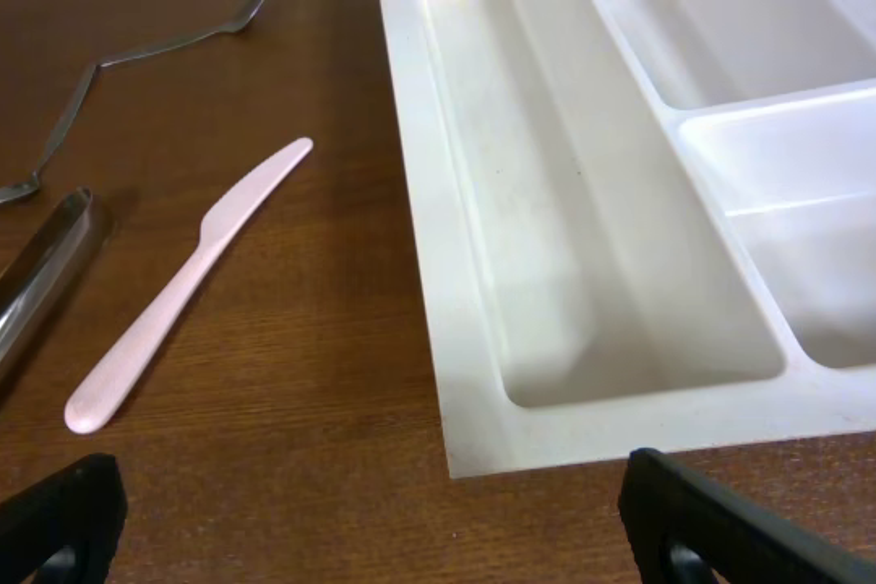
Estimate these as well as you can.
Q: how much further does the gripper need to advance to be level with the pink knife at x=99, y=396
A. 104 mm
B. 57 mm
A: A.
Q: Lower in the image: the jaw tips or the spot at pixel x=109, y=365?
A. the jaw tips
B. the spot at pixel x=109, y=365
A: A.
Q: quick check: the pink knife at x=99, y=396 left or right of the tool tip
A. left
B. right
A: A.
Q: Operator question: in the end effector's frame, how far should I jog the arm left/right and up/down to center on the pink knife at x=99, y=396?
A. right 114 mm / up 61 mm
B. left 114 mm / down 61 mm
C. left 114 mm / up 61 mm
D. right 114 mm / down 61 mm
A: B.
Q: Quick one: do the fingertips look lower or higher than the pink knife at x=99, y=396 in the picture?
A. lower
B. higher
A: A.
